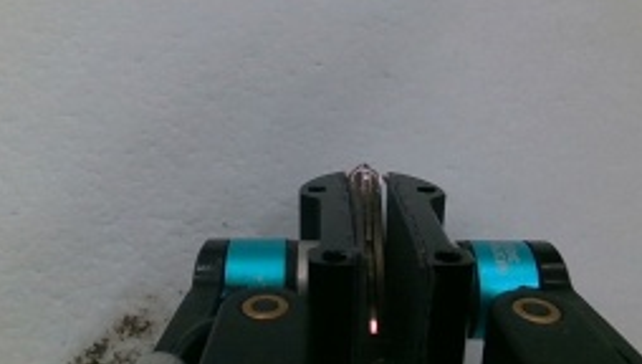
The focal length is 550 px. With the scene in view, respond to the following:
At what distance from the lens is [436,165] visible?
119 mm

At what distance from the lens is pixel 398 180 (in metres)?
0.093

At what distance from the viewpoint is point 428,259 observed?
77mm

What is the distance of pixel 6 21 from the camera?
0.417 ft

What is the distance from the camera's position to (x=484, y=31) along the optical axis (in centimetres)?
12.7

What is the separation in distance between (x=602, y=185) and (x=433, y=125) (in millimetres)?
39

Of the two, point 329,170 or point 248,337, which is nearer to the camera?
point 248,337

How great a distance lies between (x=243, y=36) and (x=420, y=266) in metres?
0.074

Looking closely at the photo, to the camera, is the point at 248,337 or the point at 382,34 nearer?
the point at 248,337

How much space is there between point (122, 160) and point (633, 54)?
0.385ft

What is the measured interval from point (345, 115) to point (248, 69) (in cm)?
2.4

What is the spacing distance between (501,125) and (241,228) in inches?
2.41

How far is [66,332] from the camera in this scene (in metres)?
0.109

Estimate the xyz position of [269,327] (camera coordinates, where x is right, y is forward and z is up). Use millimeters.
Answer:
(-7, 69, -18)

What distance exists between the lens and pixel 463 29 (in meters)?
0.127

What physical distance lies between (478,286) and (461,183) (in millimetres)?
41

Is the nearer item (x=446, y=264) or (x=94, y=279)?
(x=446, y=264)

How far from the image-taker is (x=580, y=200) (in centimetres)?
11.8

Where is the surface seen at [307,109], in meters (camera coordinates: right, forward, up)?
(-0.003, 0.122, 0.016)

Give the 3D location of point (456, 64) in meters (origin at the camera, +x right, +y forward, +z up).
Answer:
(0.031, 0.125, 0.027)

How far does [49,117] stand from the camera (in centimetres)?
12.1
